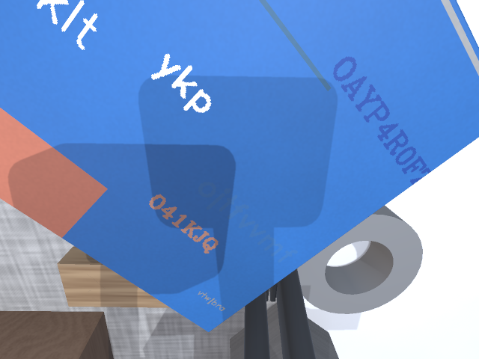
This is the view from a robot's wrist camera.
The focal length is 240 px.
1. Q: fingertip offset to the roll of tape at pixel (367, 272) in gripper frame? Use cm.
5.3 cm right, 1.7 cm down and 0.0 cm forward.
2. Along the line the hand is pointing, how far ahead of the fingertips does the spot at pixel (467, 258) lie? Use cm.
1.6 cm.
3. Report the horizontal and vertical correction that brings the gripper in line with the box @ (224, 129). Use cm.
1.5 cm left and 7.3 cm up.
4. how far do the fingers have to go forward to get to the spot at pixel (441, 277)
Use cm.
1.3 cm.
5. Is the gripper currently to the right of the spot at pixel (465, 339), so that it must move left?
No.
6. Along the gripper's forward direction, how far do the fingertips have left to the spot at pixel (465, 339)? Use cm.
0.8 cm.
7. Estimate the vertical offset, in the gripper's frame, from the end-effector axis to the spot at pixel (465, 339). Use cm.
9.3 cm down.
